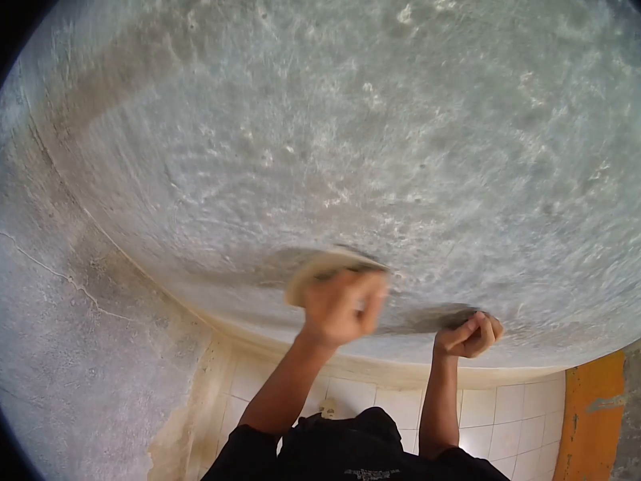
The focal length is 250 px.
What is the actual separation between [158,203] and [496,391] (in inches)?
78.04

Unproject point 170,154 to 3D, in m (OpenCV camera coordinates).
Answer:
(-0.148, -0.084, 0.199)

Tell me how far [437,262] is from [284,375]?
252 mm

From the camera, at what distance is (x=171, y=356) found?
33.82 inches

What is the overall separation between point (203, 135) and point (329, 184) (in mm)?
112

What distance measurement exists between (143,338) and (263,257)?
759 millimetres

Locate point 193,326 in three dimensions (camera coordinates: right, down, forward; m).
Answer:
(-0.615, 0.397, 1.010)

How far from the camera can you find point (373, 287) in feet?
0.770

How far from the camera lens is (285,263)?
1.013ft

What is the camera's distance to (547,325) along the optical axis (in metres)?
0.278

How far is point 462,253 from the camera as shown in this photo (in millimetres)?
202

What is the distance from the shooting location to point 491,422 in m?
1.027

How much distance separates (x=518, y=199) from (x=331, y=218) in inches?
6.19

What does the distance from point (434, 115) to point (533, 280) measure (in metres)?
0.227

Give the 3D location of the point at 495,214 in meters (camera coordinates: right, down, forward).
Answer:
(0.135, -0.021, 0.155)

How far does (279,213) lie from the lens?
0.754 ft

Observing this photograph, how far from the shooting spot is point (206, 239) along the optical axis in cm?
32.2

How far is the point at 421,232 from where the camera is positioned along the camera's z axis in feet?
0.653
